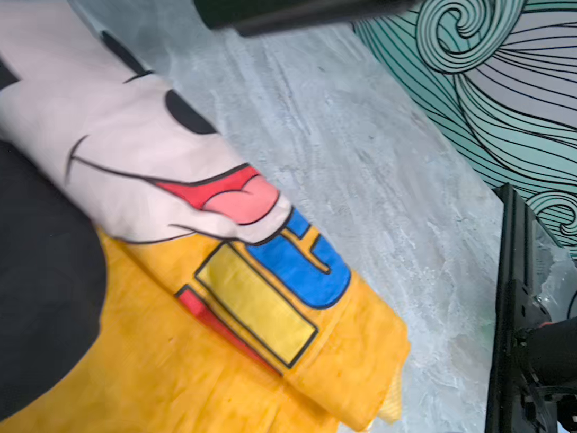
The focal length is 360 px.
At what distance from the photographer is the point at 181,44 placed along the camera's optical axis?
310 mm

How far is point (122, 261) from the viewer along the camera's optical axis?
18.1cm

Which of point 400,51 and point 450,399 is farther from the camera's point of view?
point 400,51

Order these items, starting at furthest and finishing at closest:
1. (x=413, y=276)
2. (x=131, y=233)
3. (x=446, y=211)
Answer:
(x=446, y=211)
(x=413, y=276)
(x=131, y=233)

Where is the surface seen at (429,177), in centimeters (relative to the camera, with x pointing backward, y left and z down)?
(-43.5, -17.5, -4.3)

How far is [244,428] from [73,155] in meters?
0.146

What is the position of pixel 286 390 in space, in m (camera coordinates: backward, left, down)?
(-0.194, 0.001, 0.092)

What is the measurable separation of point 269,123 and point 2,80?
0.188 m

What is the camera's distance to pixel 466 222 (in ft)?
1.415

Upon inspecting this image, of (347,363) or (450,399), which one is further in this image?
(450,399)

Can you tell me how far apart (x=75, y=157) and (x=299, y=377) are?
0.482 ft

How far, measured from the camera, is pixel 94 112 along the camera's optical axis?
179 millimetres

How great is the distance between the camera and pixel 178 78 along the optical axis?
0.946 feet

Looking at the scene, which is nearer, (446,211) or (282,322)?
(282,322)

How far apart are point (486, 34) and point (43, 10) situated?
53.3cm

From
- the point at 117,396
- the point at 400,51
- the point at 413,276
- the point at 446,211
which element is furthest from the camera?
the point at 400,51

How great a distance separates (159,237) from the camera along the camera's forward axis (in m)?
0.177

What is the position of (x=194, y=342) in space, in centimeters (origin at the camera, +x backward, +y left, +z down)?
(-17.8, 4.7, 6.0)

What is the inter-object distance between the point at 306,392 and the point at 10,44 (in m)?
0.211

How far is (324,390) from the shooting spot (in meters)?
0.182

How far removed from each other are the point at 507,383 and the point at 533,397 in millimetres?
25

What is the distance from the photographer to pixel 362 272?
0.946ft

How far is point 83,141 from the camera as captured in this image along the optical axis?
6.77 inches
